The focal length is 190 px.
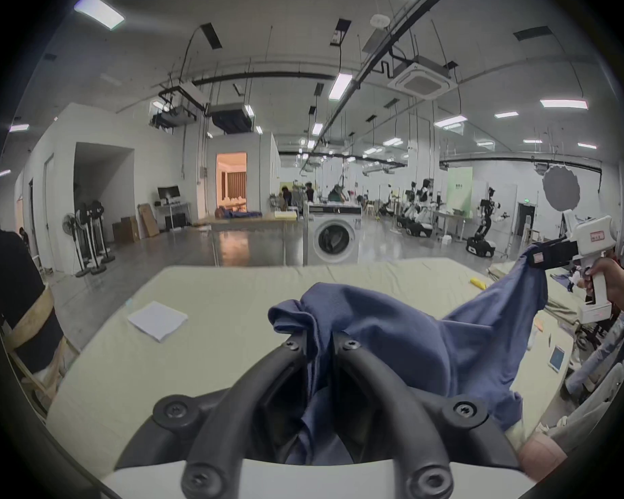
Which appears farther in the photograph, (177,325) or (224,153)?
(224,153)

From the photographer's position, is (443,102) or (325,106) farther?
(325,106)

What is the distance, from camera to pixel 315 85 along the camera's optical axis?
552.7cm

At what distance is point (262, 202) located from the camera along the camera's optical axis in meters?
6.333

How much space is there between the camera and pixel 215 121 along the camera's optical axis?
14.283 ft

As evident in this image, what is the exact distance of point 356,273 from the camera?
997 millimetres

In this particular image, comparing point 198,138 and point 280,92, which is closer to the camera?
point 198,138

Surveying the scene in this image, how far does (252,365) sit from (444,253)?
13.163 ft

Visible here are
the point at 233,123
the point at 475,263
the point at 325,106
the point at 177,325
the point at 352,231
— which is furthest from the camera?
the point at 325,106

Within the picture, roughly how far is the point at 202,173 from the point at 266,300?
21.189ft

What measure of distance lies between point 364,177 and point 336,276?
311.68 inches

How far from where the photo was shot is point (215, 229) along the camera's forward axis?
1.730 metres

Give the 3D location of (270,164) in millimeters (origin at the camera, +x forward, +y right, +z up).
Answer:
(6070, -1436, 2903)

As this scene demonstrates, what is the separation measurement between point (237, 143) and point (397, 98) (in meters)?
6.553

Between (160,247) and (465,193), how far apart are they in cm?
756.9

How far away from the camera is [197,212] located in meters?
5.417

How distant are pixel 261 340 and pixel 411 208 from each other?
5.814 metres

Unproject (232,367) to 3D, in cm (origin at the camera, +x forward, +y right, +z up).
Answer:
(40.3, -20.3, -29.8)

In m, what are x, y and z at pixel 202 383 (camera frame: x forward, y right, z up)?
(0.334, -0.263, -0.318)

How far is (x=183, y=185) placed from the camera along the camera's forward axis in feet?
16.693

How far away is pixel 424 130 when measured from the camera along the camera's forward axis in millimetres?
5569

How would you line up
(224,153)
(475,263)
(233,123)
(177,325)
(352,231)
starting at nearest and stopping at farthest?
(177,325)
(352,231)
(475,263)
(233,123)
(224,153)

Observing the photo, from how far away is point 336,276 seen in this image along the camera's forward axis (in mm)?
964
